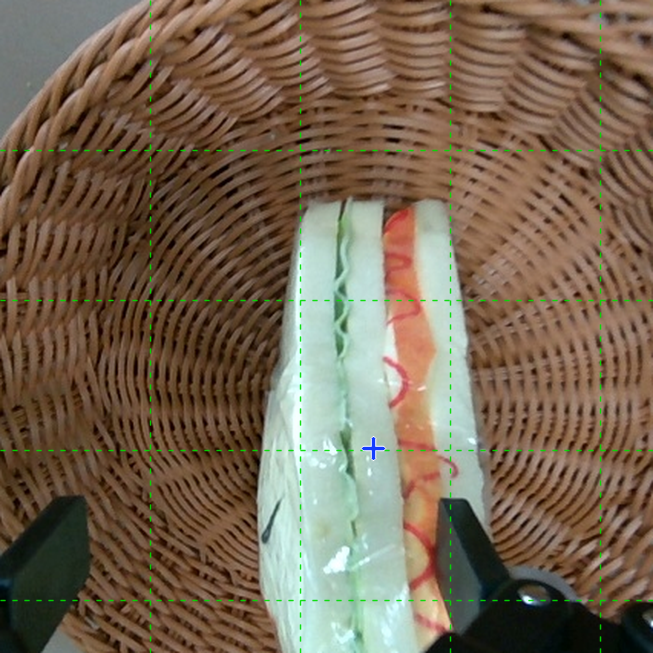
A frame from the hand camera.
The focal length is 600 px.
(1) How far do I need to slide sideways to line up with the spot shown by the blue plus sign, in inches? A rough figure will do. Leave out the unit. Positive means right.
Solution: 1
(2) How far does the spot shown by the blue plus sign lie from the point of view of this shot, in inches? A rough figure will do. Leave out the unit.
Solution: 6
